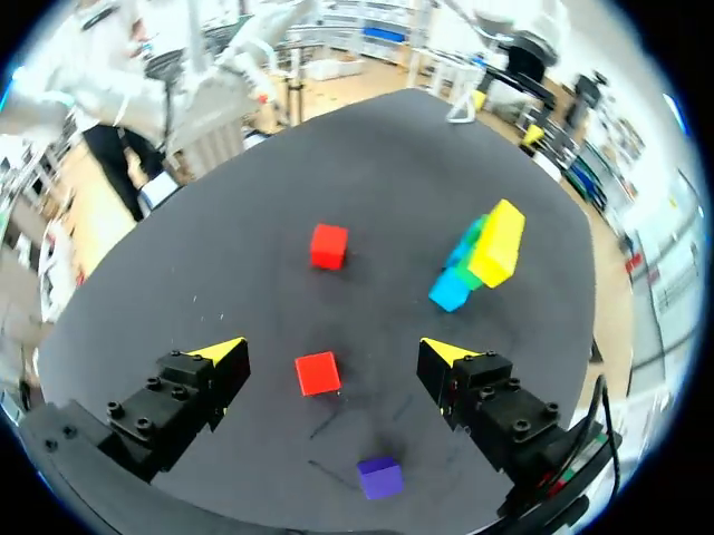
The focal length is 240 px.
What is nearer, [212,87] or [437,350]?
[437,350]

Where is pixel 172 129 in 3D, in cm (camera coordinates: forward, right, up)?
(38.8, -40.5, 31.1)

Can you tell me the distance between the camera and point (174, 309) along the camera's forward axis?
197mm

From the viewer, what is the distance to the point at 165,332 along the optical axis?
0.603 feet

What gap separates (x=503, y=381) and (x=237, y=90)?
0.69 meters

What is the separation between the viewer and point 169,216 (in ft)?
0.83

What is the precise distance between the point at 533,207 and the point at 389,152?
0.30 metres

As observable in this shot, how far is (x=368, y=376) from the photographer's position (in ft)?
0.62

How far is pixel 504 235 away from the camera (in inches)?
6.69

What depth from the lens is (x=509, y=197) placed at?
337mm

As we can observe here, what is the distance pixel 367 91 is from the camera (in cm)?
228.5

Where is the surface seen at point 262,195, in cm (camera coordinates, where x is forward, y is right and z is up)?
(28.0, -10.1, 8.2)

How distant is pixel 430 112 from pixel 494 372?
596 millimetres

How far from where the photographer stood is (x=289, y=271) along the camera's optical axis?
9.16 inches

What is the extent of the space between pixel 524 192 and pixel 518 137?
346.2 cm

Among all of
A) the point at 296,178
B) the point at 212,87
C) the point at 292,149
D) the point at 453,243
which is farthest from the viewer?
the point at 212,87

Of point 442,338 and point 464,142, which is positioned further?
point 464,142

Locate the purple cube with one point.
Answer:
[382, 477]
